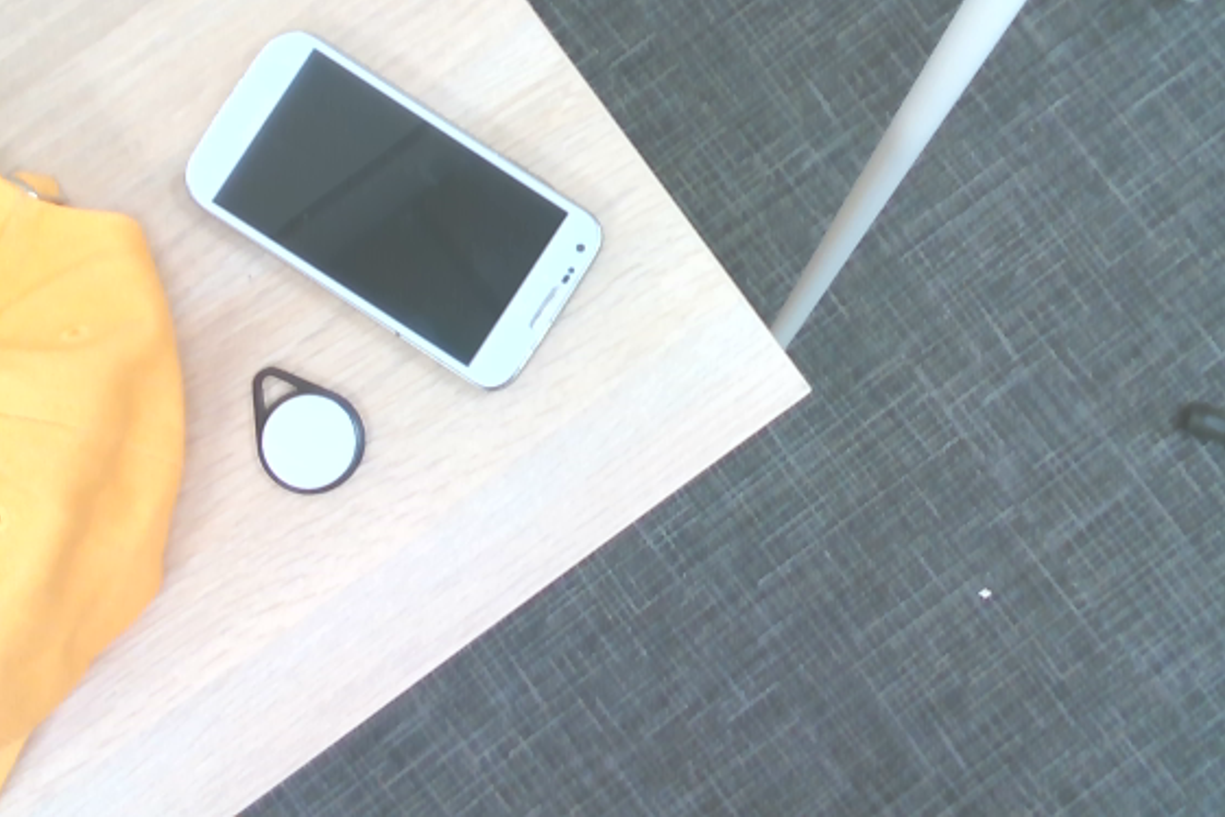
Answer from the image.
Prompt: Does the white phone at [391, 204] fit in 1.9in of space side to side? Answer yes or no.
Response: no

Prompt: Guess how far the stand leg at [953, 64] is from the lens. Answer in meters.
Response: 0.566m

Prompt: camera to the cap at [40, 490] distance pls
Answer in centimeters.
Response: 40.1cm

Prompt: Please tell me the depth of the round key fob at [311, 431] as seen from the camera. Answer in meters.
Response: 0.469m

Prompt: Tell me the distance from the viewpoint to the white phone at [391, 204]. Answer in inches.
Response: 18.4in

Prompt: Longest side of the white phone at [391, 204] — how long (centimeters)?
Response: 13.9cm

